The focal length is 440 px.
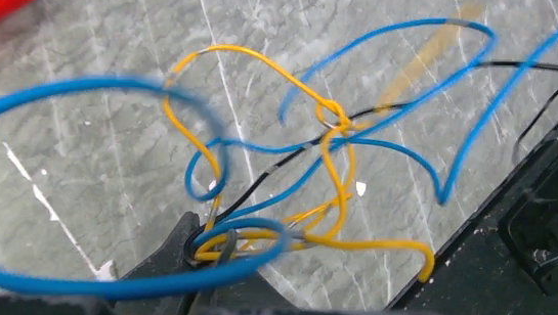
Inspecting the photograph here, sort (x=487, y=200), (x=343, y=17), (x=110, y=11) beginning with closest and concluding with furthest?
(x=110, y=11)
(x=343, y=17)
(x=487, y=200)

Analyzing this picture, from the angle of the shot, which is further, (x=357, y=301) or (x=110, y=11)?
(x=357, y=301)

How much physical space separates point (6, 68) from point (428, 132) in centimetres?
29.2

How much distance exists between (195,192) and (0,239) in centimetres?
10.7

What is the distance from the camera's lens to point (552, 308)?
363 millimetres

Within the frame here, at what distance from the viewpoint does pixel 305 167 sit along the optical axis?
29.8 centimetres

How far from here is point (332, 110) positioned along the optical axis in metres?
0.311

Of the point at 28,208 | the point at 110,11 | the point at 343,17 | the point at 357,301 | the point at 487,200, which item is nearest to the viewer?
the point at 28,208

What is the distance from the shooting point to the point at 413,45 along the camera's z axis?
14.41 inches

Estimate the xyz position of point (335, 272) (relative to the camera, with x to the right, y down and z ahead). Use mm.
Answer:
(36, 75, 291)

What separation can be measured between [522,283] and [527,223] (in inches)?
1.82

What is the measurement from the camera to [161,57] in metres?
0.269

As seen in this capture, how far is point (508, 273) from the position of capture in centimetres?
35.5

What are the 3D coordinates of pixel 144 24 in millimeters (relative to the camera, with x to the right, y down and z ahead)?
(-83, -83, 268)

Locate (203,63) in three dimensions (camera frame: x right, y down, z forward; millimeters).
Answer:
(-49, -60, 280)

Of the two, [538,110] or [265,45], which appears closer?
[265,45]

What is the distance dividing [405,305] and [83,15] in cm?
28.0

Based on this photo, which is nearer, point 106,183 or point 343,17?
point 106,183

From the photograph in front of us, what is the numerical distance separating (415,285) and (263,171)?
13.5 cm

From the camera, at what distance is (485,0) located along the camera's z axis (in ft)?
1.371

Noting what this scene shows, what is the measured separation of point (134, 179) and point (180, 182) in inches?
1.07

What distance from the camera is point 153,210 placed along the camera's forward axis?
0.246 metres

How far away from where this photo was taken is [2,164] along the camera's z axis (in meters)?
0.216
